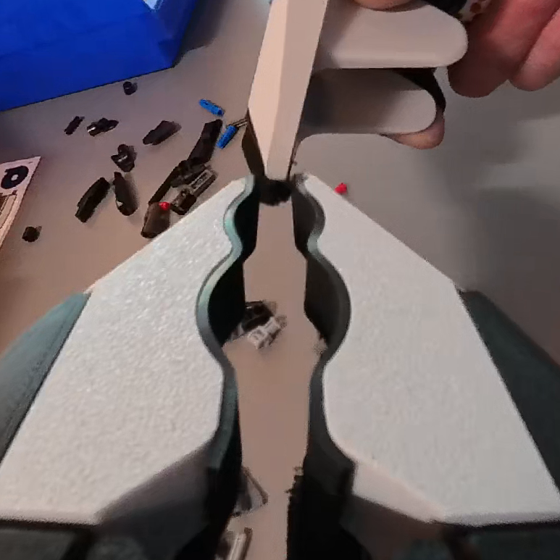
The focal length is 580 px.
From where the camera is, is the spot at (91, 377) the more distant one compared to the spot at (303, 353)? (yes/no) Answer: no
How far into the scene is the spot at (172, 496), counting from the camera in cm? Leave out the unit. Answer: 6.9
Estimate depth: the spot at (361, 332). [cm] Leave out the unit. Answer: 8.8
What is the distance between the spot at (361, 332) and the spot at (303, 353), measured point to point in cm? Leave out the unit. Answer: 18.0
Could you estimate how far the spot at (557, 166) is from the camera in cm? Leave out the unit. Answer: 26.6
Straight-line distance, the spot at (557, 166) to the spot at (91, 377) in cm? Leave out the unit. Answer: 24.9
